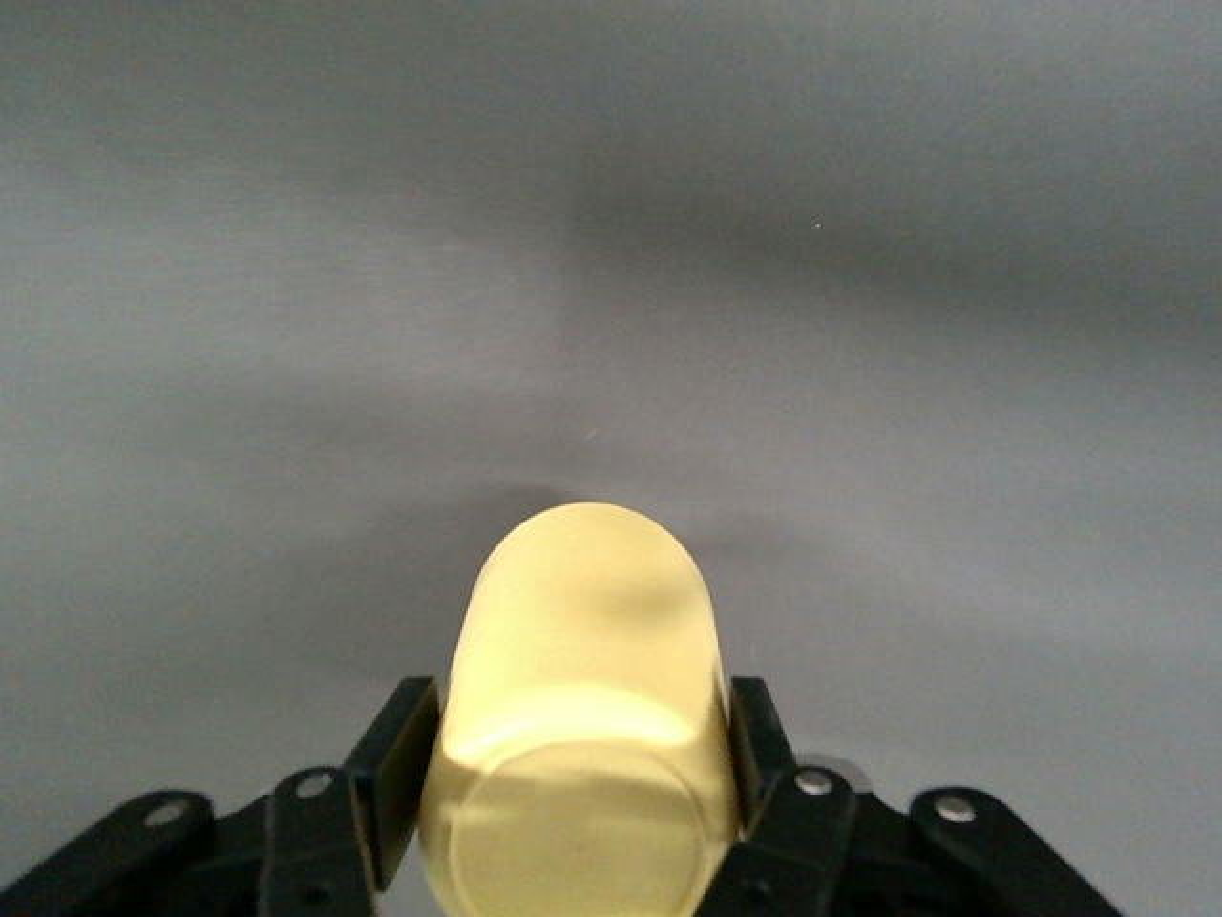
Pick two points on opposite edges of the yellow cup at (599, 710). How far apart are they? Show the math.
Physical span ≈ 5.3 cm
Opposite edges: (445, 710), (724, 710)
Span in the image = 724 - 445 = 279 px
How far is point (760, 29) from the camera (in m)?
0.255
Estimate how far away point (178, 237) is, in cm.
27.1
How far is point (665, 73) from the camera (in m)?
0.259
